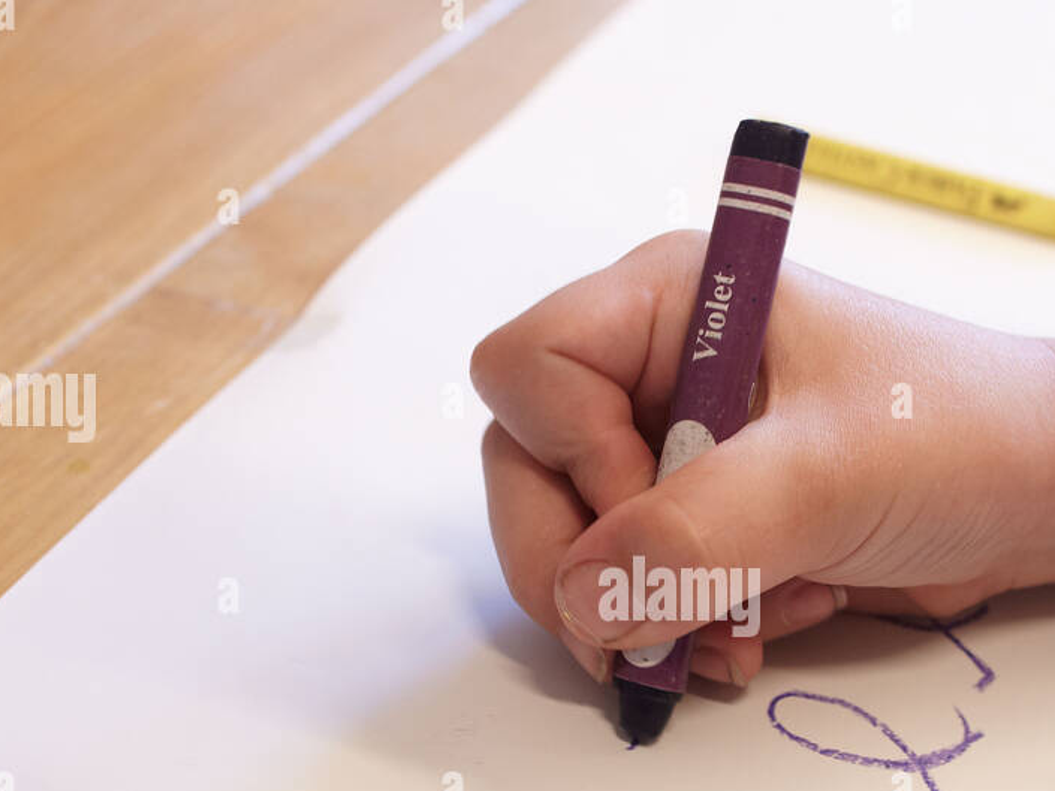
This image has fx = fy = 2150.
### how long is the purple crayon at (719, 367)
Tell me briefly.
Roughly 8.6 centimeters.

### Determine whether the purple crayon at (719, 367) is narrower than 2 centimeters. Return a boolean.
True

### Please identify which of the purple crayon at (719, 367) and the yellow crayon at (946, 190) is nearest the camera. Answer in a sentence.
The purple crayon is nearer.

